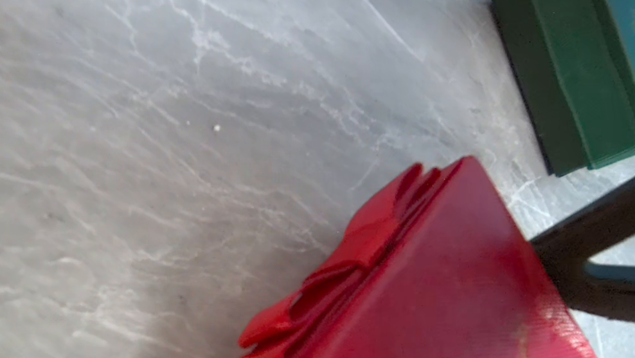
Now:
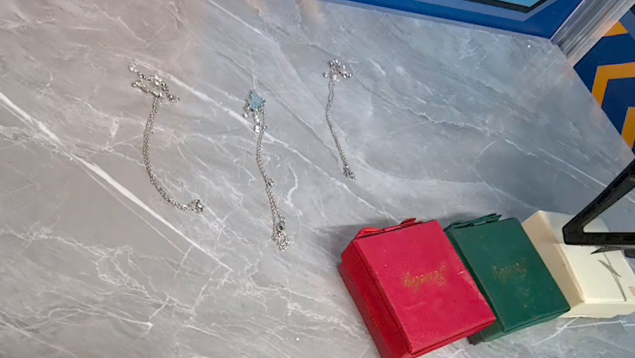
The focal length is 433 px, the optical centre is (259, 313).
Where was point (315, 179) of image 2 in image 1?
out of view
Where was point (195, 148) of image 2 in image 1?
out of view
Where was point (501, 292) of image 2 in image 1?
out of view
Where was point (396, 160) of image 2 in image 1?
out of view
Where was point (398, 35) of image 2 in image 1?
out of view
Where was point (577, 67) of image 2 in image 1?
out of view
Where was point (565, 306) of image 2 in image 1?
out of view
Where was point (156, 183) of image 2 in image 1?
out of view
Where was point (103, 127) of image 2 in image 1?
out of view
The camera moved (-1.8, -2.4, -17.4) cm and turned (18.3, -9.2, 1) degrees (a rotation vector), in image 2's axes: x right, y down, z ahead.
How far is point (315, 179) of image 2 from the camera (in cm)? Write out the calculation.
Same point in image 1: out of view, so can't triangulate
Depth by eye ≈ 37.2 cm
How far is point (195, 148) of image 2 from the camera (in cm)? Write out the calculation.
Same point in image 1: out of view, so can't triangulate
Depth by eye ≈ 34.4 cm
